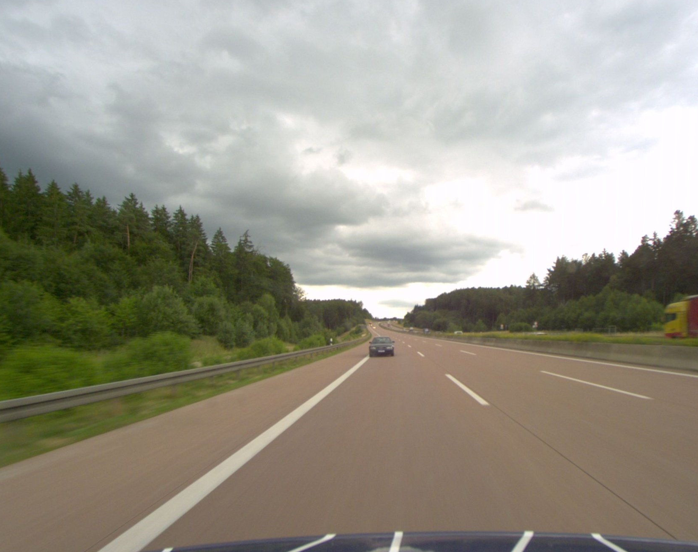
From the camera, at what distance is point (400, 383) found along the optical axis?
1231cm

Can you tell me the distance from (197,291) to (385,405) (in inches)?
3117

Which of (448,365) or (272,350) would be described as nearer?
(448,365)

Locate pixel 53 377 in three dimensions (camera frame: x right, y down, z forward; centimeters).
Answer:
(-692, 250, 993)

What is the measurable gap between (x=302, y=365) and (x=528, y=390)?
13162 mm

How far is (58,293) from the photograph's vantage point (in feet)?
167

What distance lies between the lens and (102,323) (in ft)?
164

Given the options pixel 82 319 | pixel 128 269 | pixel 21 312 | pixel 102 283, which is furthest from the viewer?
pixel 128 269

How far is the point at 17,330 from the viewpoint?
37100 millimetres

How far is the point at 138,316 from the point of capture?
53.0 meters

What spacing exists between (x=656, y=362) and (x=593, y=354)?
4897mm

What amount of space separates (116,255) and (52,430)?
6864cm

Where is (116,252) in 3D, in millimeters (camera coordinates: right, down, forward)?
(-36637, -3083, 69371)

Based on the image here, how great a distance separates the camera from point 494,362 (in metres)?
18.3

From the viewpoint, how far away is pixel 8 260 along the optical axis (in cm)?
4699

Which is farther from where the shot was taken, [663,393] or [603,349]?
[603,349]

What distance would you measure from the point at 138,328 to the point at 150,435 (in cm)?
5491

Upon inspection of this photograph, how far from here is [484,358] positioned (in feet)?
70.4

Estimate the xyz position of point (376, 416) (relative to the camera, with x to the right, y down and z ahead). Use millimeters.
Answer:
(583, 2834, 7413)

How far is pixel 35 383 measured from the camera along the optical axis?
9534mm

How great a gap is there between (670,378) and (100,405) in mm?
14859

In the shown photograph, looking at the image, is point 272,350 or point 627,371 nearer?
point 627,371

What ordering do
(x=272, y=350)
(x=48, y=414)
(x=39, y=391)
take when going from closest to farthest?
(x=48, y=414)
(x=39, y=391)
(x=272, y=350)
